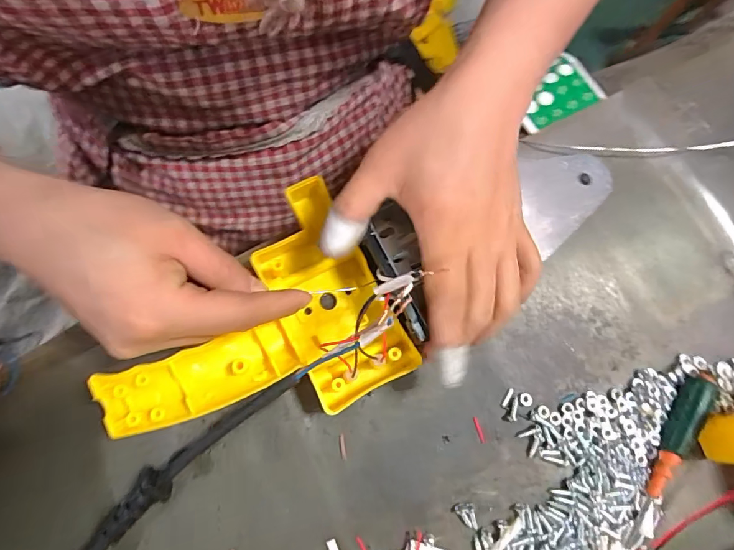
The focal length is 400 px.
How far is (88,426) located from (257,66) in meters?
0.239

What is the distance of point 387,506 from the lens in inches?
8.90

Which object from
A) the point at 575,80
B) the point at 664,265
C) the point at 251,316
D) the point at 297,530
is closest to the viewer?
the point at 251,316

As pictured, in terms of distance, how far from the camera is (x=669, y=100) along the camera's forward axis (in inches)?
11.03

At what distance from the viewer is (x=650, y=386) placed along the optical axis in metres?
0.240

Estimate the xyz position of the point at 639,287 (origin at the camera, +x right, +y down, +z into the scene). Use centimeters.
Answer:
(17.3, 0.8, 25.5)

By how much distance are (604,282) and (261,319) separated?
0.689 feet

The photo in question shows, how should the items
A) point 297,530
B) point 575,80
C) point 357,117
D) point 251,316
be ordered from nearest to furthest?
1. point 251,316
2. point 297,530
3. point 575,80
4. point 357,117

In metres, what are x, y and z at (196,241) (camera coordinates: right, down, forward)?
(-0.080, -0.016, 0.188)

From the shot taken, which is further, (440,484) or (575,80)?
(575,80)

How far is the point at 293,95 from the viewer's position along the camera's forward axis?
27.1cm

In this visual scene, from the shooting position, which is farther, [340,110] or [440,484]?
[340,110]

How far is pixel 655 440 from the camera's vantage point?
0.762 ft

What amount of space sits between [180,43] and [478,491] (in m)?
0.294

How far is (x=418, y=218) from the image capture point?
0.195m

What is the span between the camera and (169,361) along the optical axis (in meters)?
0.210

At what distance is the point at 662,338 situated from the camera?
250 mm

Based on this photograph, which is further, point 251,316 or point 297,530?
point 297,530

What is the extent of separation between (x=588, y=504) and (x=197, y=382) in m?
0.223

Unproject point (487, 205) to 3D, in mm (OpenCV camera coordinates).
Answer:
(59, -34, 196)

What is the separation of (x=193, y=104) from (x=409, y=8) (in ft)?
0.472

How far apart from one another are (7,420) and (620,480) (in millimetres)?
350

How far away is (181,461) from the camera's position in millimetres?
219
